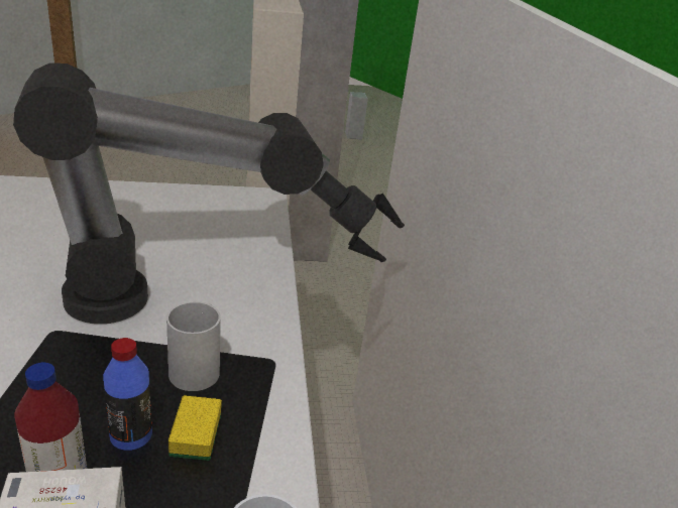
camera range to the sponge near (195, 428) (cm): 84
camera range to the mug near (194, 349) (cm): 90
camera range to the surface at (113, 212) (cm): 101
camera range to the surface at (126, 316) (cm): 106
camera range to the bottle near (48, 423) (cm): 68
